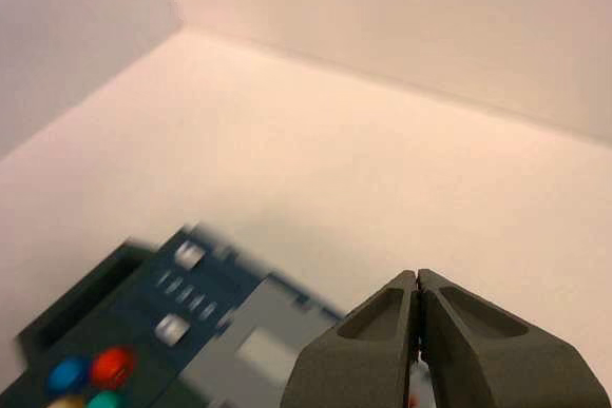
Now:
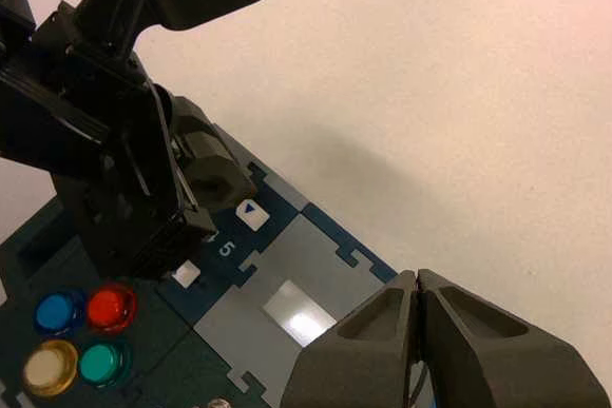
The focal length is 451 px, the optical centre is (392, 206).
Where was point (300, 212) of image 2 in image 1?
[266, 277]
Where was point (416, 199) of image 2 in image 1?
[364, 273]
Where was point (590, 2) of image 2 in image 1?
[483, 120]
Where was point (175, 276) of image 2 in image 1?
[166, 334]
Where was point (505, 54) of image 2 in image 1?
[425, 161]
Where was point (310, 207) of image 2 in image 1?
[275, 272]
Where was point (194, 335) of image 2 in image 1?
[180, 379]
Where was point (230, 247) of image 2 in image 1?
[211, 309]
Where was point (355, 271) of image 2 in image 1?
[309, 314]
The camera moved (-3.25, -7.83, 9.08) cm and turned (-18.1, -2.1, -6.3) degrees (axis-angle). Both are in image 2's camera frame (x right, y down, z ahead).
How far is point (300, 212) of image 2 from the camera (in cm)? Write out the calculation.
Same point in image 1: (266, 277)
Lens distortion: small
Corrected for the turn = (266, 277) rotated by (18.1, 2.1, 6.3) degrees = (284, 120)
Disparity in y = 120 - 212 = -92 px
Pixels from centre = 120 - 206 = -86 px
Depth = (focal length · move down - pixels from centre · move ahead) / disparity = (451 · (-7.83) - (-86) · 9.08) / (-92) = (-3531.33 - (-780.88)) / (-92) = -2750.45 / (-92) = 29.9 cm
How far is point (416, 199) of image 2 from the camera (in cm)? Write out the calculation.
Same point in image 1: (364, 273)
Lens distortion: small
Corrected for the turn = (364, 273) rotated by (18.1, 2.1, 6.3) degrees = (381, 127)
Disparity in y = 127 - 199 = -72 px
Pixels from centre = 127 - 206 = -79 px
Depth = (focal length · move down - pixels from centre · move ahead) / disparity = (451 · (-7.83) - (-79) · 9.08) / (-72) = (-3531.33 - (-717.32)) / (-72) = -2814.01 / (-72) = 39.1 cm
